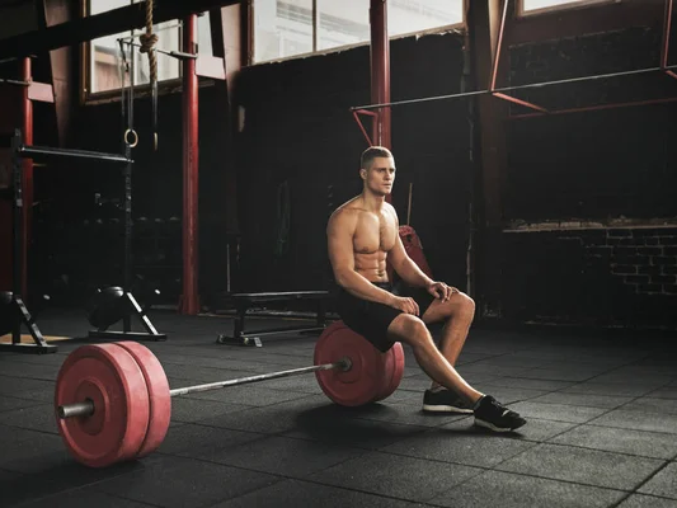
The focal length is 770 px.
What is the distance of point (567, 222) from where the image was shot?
6.77 meters

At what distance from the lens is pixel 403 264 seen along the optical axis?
3366mm

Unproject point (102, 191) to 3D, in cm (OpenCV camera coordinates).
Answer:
(-311, -83, 1011)

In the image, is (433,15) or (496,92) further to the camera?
(433,15)

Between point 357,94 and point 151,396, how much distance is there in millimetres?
5922

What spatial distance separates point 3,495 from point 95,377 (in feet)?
1.56

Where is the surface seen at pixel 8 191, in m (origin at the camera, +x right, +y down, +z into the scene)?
(-4.03, -0.77, 9.35)

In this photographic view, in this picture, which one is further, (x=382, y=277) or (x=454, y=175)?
(x=454, y=175)

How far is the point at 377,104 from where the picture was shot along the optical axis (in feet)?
22.0

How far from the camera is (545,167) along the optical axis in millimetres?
6823

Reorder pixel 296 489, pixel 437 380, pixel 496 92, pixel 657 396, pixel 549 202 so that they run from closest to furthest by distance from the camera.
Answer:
pixel 296 489 < pixel 437 380 < pixel 657 396 < pixel 496 92 < pixel 549 202

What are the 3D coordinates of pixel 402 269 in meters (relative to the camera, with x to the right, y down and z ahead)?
(0.28, 0.07, 3.36)

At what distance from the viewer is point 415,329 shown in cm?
294

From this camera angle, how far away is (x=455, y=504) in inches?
80.5

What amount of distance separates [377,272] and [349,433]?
0.70 meters

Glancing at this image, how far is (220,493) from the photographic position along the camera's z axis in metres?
2.17

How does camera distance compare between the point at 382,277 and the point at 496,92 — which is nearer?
the point at 382,277

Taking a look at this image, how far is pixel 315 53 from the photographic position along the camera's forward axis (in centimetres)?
829

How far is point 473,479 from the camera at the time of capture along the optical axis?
2283mm

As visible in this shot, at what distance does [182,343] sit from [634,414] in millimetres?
3685

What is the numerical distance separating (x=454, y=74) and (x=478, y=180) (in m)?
1.04

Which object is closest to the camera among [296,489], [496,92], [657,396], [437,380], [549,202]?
[296,489]

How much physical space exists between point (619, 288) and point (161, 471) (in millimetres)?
5054
